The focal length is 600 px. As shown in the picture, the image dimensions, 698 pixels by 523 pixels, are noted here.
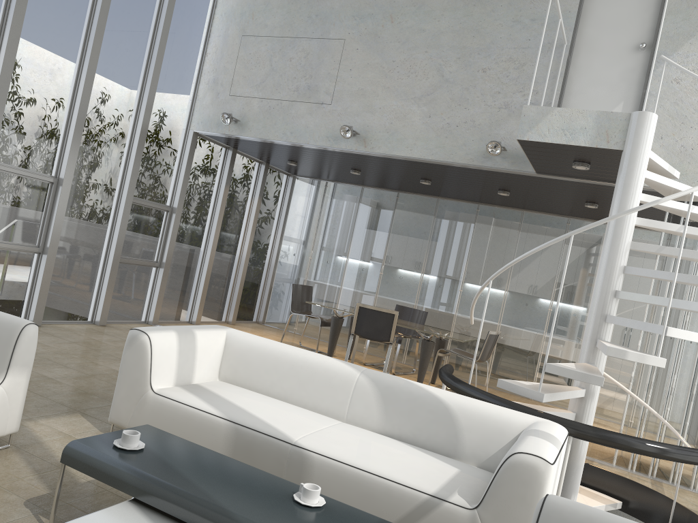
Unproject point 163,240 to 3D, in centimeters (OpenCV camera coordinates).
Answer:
(-251, -29, 817)

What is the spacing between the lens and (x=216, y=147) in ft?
29.0

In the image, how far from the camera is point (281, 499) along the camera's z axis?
2412 millimetres

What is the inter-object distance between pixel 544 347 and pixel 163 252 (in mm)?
5502

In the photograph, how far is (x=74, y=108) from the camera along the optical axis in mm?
6540

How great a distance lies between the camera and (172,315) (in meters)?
8.67

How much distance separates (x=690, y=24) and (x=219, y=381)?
544 centimetres

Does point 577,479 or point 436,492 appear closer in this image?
point 436,492

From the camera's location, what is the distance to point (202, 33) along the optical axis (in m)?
8.14

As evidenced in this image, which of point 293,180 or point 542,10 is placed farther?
point 293,180

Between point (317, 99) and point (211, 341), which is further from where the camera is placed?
point (317, 99)

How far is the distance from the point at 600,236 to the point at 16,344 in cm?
758

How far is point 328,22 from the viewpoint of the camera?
24.5 ft

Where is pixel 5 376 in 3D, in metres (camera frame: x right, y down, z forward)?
(-1.79, 0.60, 3.15)

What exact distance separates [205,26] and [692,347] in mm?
6992

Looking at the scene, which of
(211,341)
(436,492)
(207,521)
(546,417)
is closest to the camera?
(207,521)

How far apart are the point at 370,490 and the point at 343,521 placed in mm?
712

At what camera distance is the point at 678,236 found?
5.71m

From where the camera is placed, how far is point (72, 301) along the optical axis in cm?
706

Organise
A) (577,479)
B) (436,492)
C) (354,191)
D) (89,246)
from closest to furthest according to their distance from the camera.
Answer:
(436,492)
(577,479)
(89,246)
(354,191)

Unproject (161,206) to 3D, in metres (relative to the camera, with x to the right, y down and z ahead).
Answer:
(-2.49, -0.73, 8.01)

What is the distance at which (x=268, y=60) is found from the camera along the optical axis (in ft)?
25.5

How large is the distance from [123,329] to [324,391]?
14.2 feet
